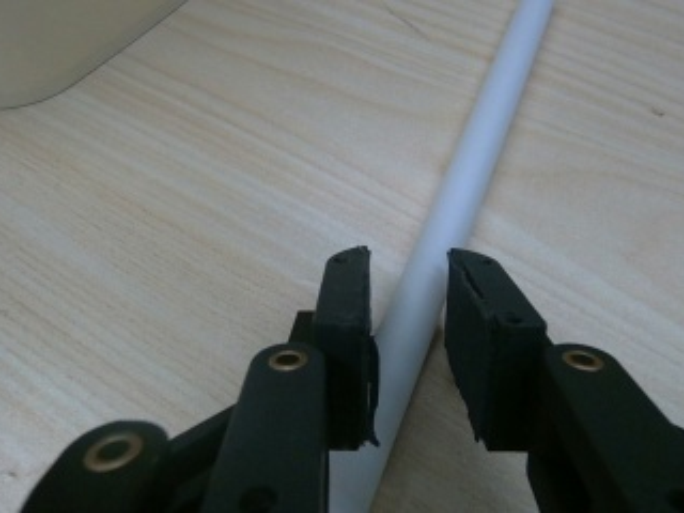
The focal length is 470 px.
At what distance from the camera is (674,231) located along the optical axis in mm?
122

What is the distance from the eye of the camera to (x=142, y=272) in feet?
0.401

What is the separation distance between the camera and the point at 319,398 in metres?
0.060

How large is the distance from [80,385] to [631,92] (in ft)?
0.591

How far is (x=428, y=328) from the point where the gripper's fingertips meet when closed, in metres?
0.021

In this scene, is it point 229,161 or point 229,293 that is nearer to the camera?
point 229,293

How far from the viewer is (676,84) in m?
0.148

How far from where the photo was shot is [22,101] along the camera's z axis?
0.489ft

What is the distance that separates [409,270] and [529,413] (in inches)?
1.49

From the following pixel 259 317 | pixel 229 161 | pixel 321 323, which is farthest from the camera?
pixel 229 161

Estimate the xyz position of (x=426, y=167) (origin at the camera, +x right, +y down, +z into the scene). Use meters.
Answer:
(0.025, -0.026, 0.135)

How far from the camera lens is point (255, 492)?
0.048 metres

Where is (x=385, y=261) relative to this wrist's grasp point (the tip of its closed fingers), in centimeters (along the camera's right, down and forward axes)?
(-0.4, -0.5, 0.8)

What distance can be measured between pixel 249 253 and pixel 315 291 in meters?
0.021

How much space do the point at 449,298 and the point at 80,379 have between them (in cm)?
8.6

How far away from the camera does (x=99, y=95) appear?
0.153 metres

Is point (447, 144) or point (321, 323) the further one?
point (447, 144)

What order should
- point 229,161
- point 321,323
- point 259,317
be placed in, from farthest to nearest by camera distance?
1. point 229,161
2. point 259,317
3. point 321,323

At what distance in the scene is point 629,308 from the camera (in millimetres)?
112

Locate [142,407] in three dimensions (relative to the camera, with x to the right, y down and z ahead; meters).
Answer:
(-0.044, 0.034, 0.106)

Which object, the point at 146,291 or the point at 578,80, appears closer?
the point at 146,291

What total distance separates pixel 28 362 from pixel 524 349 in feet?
0.361

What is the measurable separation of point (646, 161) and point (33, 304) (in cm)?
17.3

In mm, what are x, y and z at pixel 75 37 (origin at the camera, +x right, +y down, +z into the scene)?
(-82, -68, 147)

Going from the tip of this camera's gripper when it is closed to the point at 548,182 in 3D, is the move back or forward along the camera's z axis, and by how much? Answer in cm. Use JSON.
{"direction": "forward", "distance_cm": 2.0}

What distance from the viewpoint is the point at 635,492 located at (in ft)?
0.145

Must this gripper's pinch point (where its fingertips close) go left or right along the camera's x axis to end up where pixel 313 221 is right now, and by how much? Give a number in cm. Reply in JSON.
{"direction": "left", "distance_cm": 2.3}
